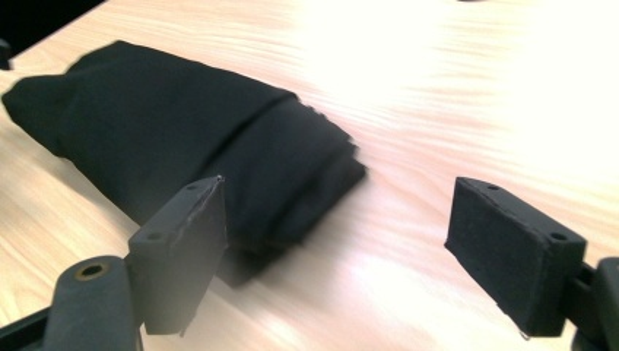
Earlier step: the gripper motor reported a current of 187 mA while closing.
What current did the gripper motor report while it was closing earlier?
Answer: The gripper motor reported a current of 187 mA.
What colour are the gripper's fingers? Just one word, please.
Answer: Black
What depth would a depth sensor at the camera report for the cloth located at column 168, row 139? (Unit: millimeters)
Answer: 205
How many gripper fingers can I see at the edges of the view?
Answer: Two fingers
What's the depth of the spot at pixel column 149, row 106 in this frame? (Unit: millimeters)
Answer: 224
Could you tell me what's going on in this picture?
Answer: A folded piece of dark fabric lies on a pale, wood-grained surface. The two fingers of a gripper reach in from the lower left and lower right, and bright light washes out part of the surface.
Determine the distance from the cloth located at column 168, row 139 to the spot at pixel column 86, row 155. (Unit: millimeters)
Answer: 68
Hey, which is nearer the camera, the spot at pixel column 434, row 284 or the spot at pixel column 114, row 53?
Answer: spot at pixel column 434, row 284
